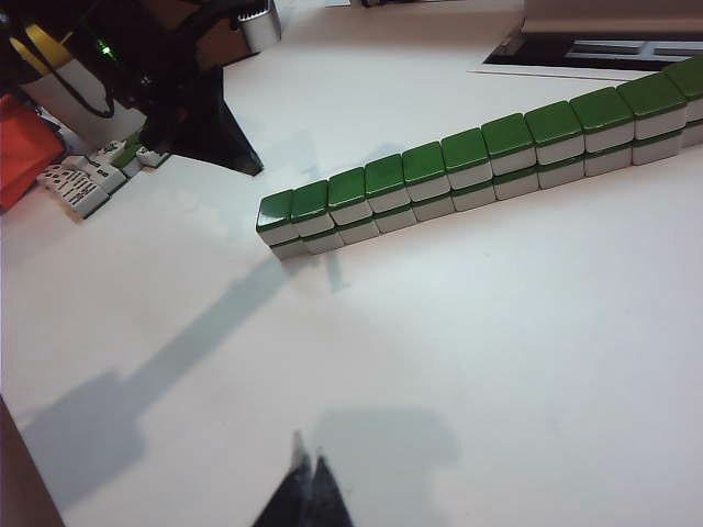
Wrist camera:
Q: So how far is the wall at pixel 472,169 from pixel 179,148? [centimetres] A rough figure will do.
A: approximately 22 cm
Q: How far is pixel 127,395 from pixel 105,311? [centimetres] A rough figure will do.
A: approximately 13 cm
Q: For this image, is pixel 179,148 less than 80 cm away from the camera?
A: yes
